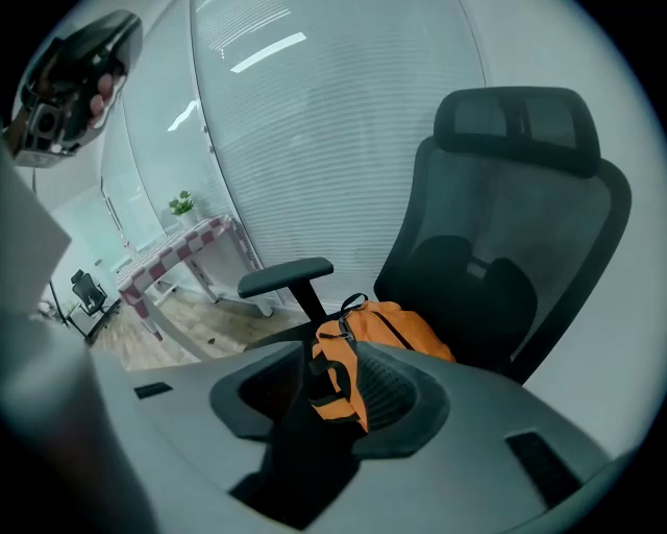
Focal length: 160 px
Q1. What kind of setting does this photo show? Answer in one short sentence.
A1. It shows an indoor, office-like room with blinds and a wood-look floor.

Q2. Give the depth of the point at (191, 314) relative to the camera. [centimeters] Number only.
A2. 124.0

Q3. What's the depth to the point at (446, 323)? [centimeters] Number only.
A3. 31.0

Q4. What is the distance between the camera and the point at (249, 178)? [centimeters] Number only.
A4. 60.9

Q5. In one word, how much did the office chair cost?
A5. Unknown

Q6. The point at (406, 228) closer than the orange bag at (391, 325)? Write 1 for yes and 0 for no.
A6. 0

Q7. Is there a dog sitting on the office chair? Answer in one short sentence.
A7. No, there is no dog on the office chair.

